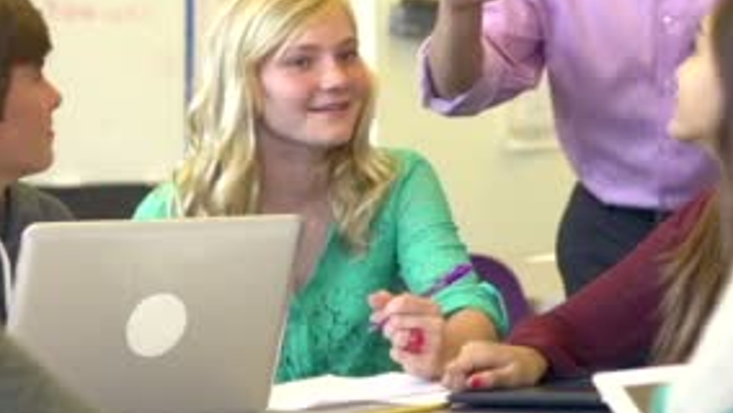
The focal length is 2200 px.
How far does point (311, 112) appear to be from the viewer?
312cm

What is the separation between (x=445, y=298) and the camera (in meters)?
2.95

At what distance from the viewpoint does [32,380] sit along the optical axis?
4.44 feet

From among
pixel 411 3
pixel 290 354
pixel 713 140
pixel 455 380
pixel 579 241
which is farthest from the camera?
pixel 411 3

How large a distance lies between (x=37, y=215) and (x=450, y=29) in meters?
0.73

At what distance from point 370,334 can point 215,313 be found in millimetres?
781

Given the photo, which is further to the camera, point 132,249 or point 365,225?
point 365,225

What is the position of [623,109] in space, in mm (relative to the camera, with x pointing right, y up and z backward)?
(409, 154, -3483)

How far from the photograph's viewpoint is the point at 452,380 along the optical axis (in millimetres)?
2471

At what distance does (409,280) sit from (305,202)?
0.68ft

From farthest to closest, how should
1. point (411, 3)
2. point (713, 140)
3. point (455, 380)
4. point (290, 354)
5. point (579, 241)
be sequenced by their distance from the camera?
point (411, 3)
point (579, 241)
point (290, 354)
point (455, 380)
point (713, 140)

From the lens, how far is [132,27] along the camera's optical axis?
16.1 feet

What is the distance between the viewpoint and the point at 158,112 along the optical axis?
195 inches

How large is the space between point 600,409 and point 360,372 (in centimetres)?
76

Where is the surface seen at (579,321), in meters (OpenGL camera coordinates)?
(0.26, -0.14, -2.65)

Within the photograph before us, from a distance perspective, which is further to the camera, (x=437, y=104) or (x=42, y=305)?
(x=437, y=104)

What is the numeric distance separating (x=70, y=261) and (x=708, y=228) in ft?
2.61

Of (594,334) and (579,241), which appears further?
(579,241)

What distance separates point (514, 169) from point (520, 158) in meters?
0.03

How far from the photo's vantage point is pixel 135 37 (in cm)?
492

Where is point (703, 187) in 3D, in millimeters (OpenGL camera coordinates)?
(517, 29, -3359)

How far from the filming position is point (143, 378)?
226 centimetres

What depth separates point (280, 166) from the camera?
10.4 feet
